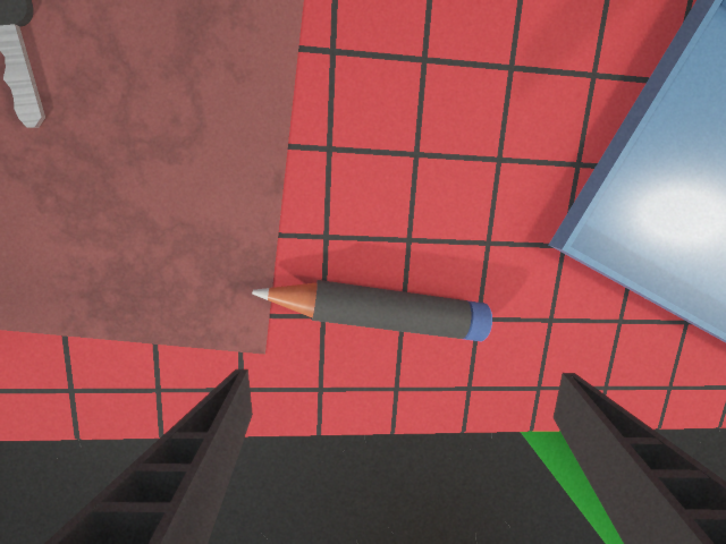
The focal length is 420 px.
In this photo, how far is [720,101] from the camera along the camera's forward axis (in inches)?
6.92

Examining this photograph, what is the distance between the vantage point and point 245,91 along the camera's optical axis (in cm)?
15.7

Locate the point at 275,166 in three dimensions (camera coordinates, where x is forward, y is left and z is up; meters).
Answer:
(0.165, 0.034, 0.041)

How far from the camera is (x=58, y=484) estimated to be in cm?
101.3

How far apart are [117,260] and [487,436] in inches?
44.38

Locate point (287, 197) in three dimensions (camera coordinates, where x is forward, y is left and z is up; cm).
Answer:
(16.9, 3.0, 3.0)

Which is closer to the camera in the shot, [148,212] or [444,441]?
[148,212]

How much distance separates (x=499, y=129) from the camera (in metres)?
0.172

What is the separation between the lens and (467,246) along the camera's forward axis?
18.2cm

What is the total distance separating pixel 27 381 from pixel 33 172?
0.283 feet

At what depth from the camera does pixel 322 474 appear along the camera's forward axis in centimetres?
108.7

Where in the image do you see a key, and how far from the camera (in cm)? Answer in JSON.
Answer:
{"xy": [19, 61], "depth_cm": 14.4}

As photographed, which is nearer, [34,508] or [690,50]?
[690,50]

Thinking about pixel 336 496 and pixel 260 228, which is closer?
pixel 260 228

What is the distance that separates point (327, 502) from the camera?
111.1 centimetres

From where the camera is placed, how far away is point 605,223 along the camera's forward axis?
0.184 m

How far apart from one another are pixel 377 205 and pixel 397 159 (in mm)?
20

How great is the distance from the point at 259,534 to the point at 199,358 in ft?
3.787

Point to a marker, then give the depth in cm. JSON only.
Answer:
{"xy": [385, 309], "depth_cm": 16.7}
